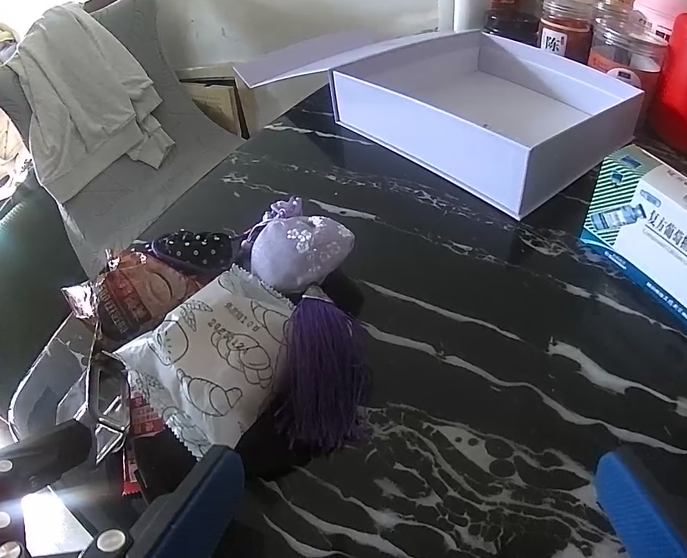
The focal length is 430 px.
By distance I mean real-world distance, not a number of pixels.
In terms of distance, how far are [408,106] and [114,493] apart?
341mm

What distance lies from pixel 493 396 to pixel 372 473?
7.5cm

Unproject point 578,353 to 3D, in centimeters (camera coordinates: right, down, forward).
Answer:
(13.3, 4.1, 21.2)

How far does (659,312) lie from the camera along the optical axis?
220 mm

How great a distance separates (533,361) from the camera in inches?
8.43

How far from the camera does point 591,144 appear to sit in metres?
0.30

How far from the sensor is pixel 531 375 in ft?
0.69

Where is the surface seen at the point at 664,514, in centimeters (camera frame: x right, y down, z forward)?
(6.5, 4.9, 5.9)

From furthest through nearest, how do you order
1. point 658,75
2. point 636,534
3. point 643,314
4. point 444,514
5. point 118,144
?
1. point 118,144
2. point 658,75
3. point 643,314
4. point 444,514
5. point 636,534

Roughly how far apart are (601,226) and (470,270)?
9.8 cm

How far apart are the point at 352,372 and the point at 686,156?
0.43m

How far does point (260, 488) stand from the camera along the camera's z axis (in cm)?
19.1

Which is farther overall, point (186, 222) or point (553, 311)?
point (186, 222)

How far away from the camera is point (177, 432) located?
0.17m

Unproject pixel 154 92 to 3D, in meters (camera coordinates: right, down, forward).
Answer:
(-0.461, -0.443, 0.869)

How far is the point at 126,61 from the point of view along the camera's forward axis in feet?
2.65

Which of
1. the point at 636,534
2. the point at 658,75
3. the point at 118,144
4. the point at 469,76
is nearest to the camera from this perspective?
the point at 636,534

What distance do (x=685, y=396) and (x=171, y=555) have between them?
0.26 meters

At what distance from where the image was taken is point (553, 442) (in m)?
0.18

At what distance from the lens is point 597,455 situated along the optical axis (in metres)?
0.17

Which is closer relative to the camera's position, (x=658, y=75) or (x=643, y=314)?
(x=643, y=314)

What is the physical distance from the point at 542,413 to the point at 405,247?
0.14 metres

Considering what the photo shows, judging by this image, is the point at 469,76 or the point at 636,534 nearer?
the point at 636,534
